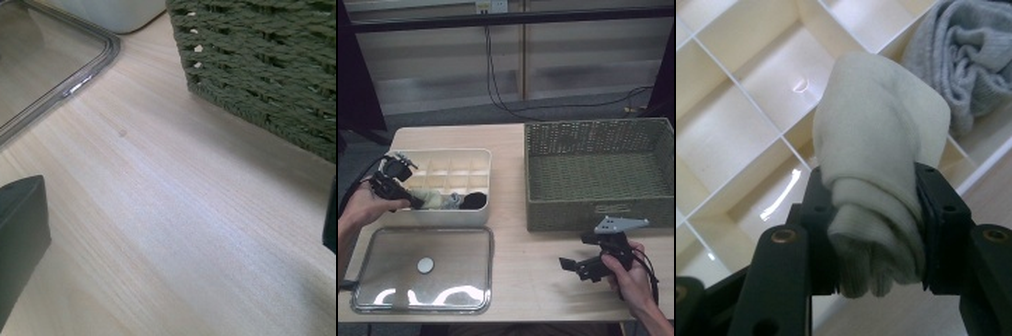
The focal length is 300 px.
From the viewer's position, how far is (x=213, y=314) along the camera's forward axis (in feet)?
0.398

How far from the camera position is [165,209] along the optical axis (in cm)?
15.5

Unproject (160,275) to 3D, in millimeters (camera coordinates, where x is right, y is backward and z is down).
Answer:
(-4, -136, 48)

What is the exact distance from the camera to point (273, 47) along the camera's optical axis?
12.7 cm

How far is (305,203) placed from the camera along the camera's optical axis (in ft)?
0.452

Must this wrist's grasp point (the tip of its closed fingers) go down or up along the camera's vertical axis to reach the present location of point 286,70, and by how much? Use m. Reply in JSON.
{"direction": "up", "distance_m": 0.050}

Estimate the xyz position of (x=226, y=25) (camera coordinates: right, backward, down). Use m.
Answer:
(0.026, -0.139, -0.065)

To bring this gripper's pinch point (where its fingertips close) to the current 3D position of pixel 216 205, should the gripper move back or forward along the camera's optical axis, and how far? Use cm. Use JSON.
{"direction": "forward", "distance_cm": 3.7}

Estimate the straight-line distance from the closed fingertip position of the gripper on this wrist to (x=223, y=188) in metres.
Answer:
0.047

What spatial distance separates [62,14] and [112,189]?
25.6cm

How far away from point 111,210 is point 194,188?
0.046 metres

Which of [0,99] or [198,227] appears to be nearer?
[198,227]

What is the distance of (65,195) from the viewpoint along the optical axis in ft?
0.588

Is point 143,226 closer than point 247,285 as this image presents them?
No

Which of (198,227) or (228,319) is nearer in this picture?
(228,319)

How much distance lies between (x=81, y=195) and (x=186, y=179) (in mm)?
63

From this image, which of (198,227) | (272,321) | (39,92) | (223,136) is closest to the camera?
(272,321)

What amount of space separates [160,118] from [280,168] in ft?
0.269

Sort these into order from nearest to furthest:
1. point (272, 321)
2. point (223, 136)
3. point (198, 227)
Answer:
1. point (272, 321)
2. point (198, 227)
3. point (223, 136)

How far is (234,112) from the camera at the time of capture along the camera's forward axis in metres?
0.178

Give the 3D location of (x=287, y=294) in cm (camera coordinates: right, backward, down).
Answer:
(4.6, -11.9, 4.9)

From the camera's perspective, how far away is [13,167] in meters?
0.207

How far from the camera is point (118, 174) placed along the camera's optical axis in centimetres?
17.8

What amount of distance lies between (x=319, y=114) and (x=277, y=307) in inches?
3.19

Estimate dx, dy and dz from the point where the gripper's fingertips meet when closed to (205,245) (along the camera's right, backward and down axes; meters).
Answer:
(0.012, -0.026, 0.027)

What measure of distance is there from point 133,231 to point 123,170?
41mm

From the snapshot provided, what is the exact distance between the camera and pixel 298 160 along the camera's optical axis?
0.497 feet
